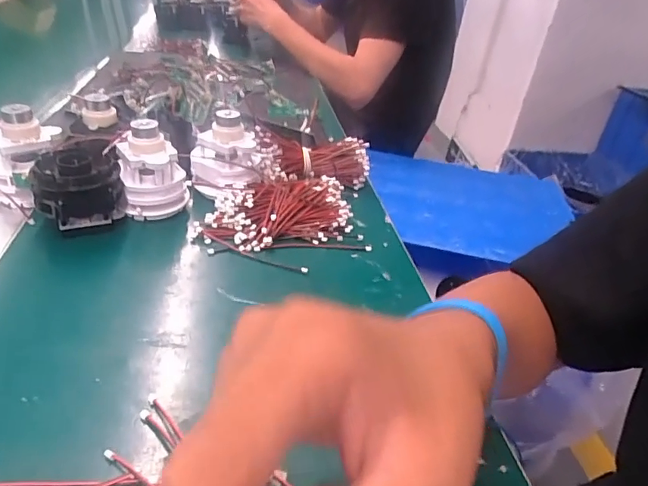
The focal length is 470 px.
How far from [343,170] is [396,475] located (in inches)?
17.25

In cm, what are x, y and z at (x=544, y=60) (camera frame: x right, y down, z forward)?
(78.5, -65.3, 173.3)

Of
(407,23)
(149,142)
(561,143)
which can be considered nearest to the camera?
(149,142)

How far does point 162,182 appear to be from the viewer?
414 mm

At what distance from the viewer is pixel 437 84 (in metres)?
1.079

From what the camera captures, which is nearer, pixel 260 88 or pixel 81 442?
pixel 81 442

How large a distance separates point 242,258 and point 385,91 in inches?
26.76

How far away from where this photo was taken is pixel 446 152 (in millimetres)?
2545

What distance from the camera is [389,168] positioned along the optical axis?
1009mm

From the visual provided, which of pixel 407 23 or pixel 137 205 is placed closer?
pixel 137 205

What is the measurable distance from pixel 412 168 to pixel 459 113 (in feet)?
5.088

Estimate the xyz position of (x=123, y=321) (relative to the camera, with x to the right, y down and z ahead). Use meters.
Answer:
(-0.140, 0.055, 0.324)

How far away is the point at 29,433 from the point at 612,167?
7.231ft

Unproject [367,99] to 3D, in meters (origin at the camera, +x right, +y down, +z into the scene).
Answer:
(0.086, -0.286, 0.949)

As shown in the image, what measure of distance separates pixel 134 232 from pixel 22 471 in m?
0.228

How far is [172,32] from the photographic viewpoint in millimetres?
1256

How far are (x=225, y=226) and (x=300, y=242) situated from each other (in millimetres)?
71

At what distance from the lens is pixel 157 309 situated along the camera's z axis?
13.23 inches

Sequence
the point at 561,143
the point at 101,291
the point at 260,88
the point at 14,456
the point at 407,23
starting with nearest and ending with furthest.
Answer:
the point at 14,456, the point at 101,291, the point at 260,88, the point at 407,23, the point at 561,143

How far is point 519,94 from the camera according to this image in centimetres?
248.0

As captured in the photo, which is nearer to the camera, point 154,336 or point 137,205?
point 154,336

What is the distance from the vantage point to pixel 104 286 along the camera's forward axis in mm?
352

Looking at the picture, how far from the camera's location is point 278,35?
2.963 feet
